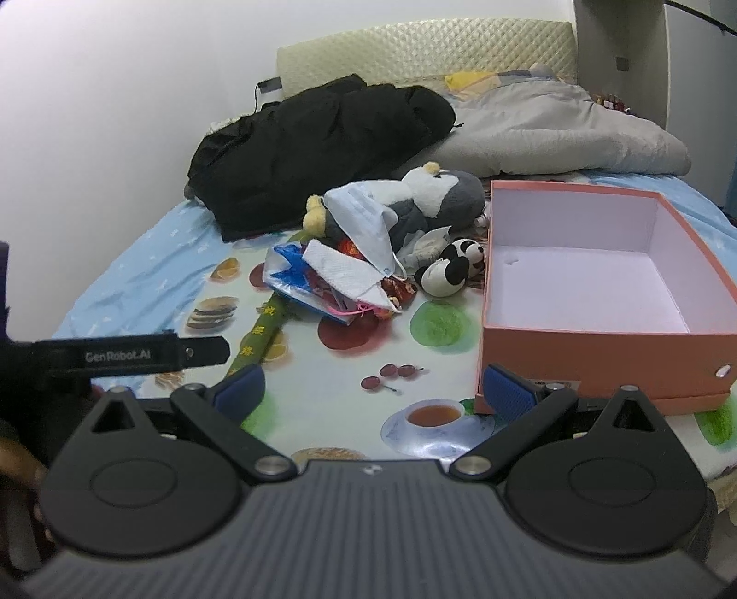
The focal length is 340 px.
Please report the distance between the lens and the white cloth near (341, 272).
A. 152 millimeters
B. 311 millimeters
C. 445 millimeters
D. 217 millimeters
C. 445 millimeters

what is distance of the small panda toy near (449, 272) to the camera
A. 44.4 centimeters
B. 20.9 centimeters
A. 44.4 centimeters

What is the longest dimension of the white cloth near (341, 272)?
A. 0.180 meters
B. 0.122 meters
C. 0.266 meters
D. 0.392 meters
B. 0.122 meters

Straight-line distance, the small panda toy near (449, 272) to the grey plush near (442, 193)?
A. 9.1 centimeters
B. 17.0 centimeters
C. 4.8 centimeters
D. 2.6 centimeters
B. 17.0 centimeters

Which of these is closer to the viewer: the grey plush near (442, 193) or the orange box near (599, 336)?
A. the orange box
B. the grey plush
A. the orange box

